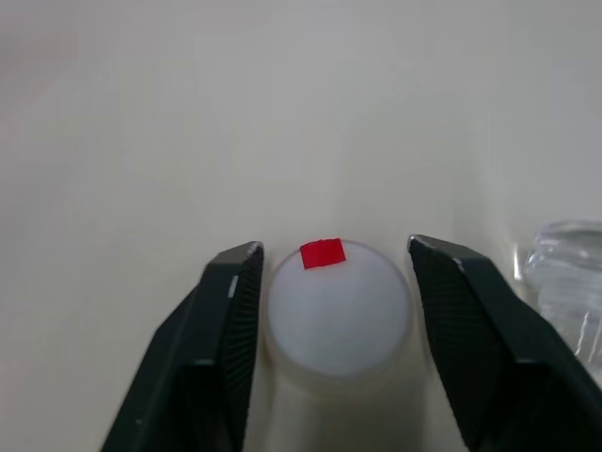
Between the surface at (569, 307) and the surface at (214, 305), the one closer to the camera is the surface at (214, 305).
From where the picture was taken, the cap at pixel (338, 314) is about 9.0 cm away.
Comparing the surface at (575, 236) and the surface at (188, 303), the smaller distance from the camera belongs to the surface at (188, 303).
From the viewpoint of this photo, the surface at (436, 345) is 8.4 cm away.
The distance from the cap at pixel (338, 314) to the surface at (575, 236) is 7.8 cm.
